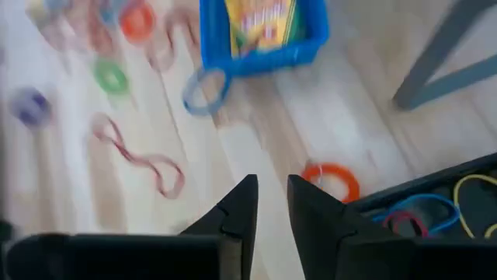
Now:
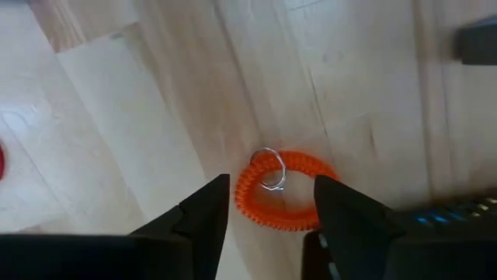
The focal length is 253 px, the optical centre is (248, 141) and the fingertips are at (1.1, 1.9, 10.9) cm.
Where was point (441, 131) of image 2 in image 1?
[411, 151]
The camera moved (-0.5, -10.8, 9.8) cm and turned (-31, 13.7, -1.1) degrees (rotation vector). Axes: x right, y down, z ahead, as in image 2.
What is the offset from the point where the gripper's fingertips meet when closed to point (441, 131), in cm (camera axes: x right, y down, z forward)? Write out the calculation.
Same point in image 1: (411, 151)
Lens distortion: small
Corrected for the turn = (411, 151) rotated by (31, -13.7, 1.1) degrees = (350, 13)
Disparity in y = 13 - 131 = -118 px
Pixels from centre = 13 - 141 = -128 px
Depth = (focal length × move down - pixels from centre × move ahead) / disparity = (253 × (-10.8) - (-128) × 9.8) / (-118) = (-2732.4 - (-1254.4)) / (-118) = -1478 / (-118) = 12.5 cm
Right of the camera ≈ 9.7 cm
Down from the camera ≈ -0.5 cm
Offset = (right, down, depth) - fingertips = (9.7, -0.5, 12.5) - (1.1, 1.9, 10.9) = (8.6, -2.4, 1.6) cm
Is that point where the fingertips would close? no
